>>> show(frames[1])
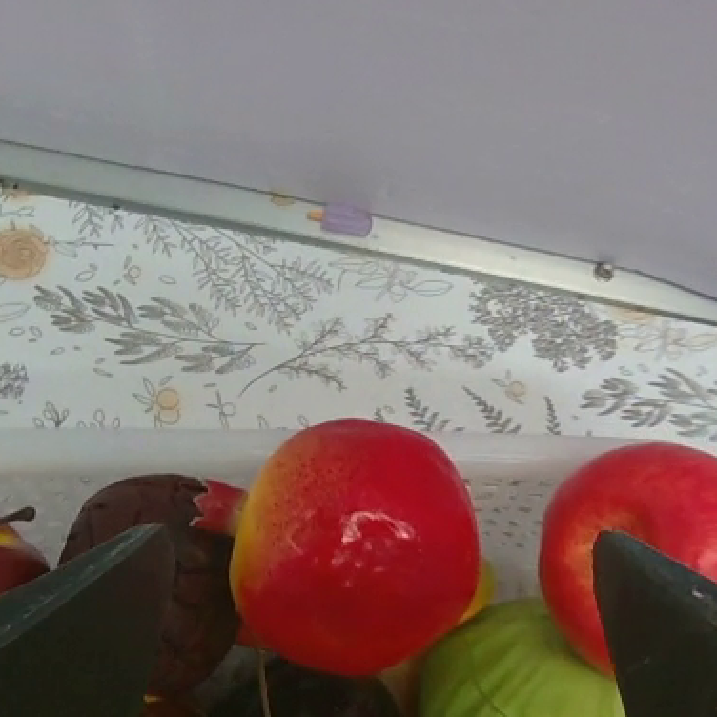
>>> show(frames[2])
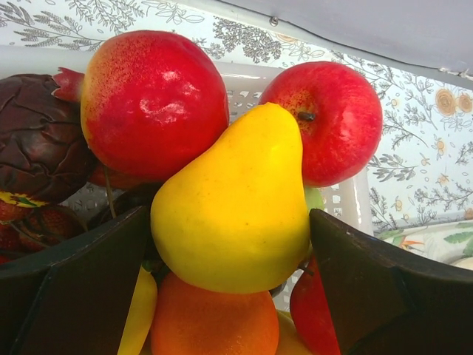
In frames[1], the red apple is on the right.
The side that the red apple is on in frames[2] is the right.
